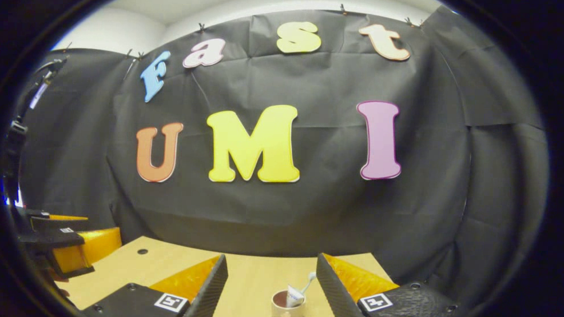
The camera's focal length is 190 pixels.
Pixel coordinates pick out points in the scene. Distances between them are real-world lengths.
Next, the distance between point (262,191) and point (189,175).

Around 30.4 cm

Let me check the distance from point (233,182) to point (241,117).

Around 27.8 cm

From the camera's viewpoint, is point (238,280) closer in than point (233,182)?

Yes

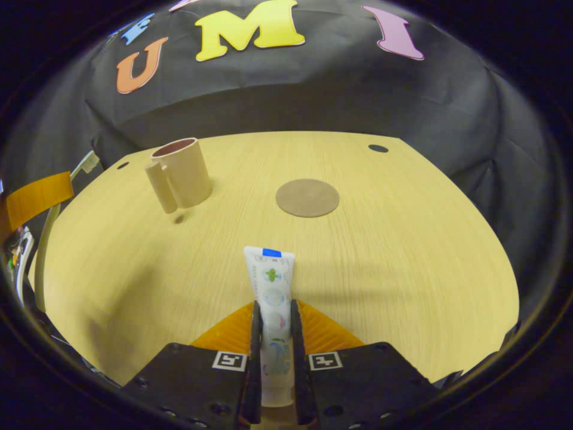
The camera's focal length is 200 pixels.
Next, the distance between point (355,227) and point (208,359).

Around 22.4 cm

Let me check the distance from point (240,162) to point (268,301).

Around 34.0 cm

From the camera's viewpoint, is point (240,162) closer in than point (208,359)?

No

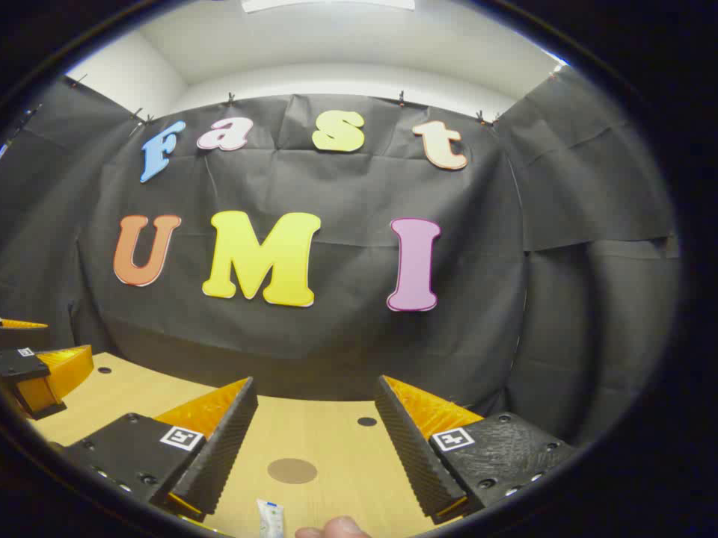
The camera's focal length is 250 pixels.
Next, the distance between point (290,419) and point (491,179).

Around 115.0 cm

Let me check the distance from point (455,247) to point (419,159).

Around 40.5 cm

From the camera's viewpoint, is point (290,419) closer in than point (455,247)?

Yes

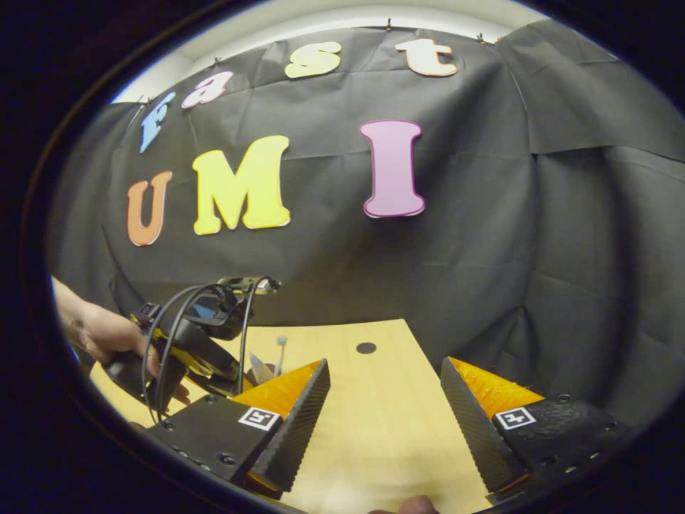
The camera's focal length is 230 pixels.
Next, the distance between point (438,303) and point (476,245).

Around 22.9 cm

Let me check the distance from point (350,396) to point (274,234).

Around 50.0 cm

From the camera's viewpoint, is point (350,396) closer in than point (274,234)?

Yes

